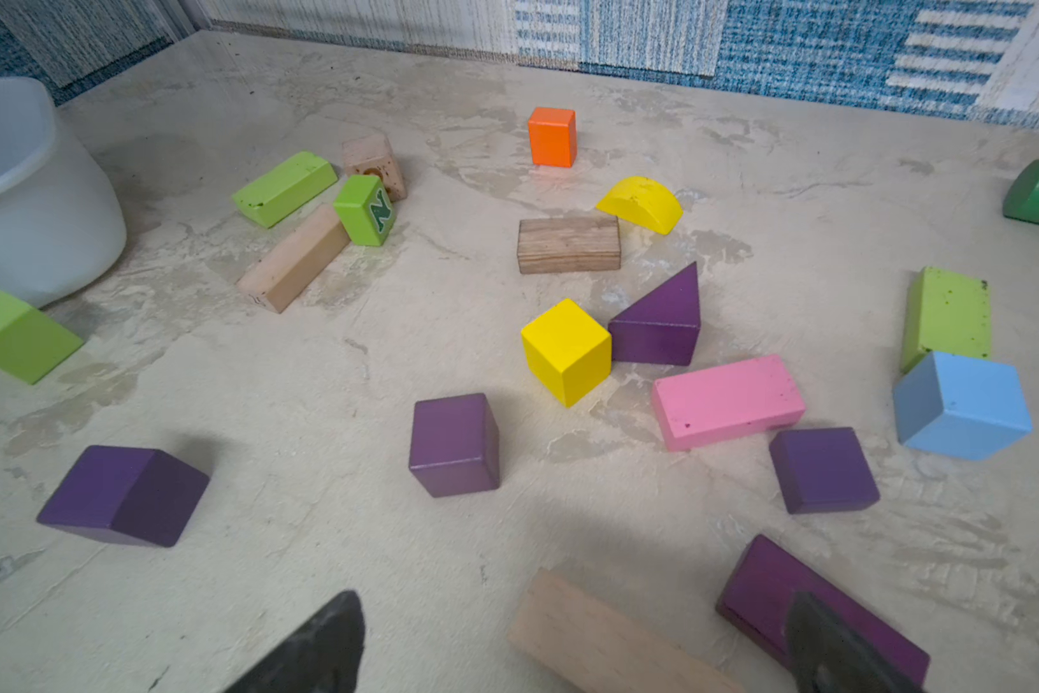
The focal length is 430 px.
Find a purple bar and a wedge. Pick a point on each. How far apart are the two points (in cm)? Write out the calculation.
Purple bar: pixel (766, 582), depth ≈ 15.1 cm
Wedge: pixel (663, 320), depth ≈ 19.6 cm
Gap across the image ≈ 9.5 cm
Depth gap = 19.6 − 15.1 = 4.5 cm
Total distance = √(gap across the image² + depth gap²) = √(9.5² + 4.5²) = 10.5 cm
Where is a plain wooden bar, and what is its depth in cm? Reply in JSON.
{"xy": [627, 663], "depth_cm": 14.0}
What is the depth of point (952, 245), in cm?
25.7
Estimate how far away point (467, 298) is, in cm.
25.0
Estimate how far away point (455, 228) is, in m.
0.28
